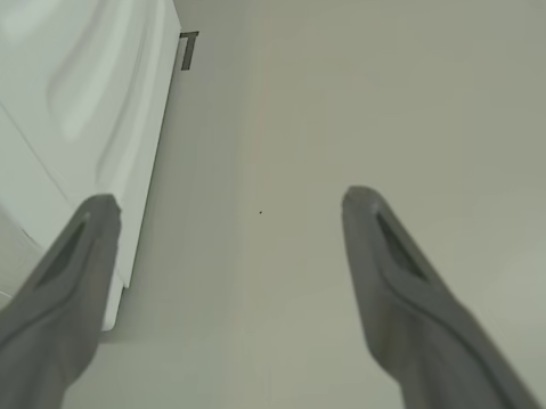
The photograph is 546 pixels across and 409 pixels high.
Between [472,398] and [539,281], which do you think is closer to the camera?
[472,398]

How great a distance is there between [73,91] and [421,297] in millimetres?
387

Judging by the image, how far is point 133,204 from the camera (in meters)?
0.53

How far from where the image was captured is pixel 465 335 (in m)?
0.08

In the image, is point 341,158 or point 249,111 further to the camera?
point 249,111

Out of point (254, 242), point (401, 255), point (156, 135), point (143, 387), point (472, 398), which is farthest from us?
point (156, 135)

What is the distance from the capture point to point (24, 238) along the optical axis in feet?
1.15

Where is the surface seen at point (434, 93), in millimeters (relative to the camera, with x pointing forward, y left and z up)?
(610, -177, 121)

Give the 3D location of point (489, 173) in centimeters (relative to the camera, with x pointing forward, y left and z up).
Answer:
(53.9, -20.4, 3.1)

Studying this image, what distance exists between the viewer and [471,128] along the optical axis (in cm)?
57.6

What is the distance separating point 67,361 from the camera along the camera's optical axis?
0.276 feet

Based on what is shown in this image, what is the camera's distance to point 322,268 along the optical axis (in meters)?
0.51

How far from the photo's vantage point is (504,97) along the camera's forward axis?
593 mm

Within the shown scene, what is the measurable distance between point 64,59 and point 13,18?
0.07 meters

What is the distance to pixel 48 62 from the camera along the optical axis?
1.245 feet

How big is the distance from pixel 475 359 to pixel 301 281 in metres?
0.43

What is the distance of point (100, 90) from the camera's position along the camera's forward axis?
463 mm

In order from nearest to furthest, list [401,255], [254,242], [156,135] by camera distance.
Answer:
[401,255] < [254,242] < [156,135]

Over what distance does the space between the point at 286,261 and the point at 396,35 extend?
33.1 centimetres

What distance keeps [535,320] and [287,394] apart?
0.647 feet

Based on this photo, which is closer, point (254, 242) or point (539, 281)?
point (539, 281)

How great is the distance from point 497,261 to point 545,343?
2.87 inches

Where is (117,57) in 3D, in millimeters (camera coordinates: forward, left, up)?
(497, 142, 136)
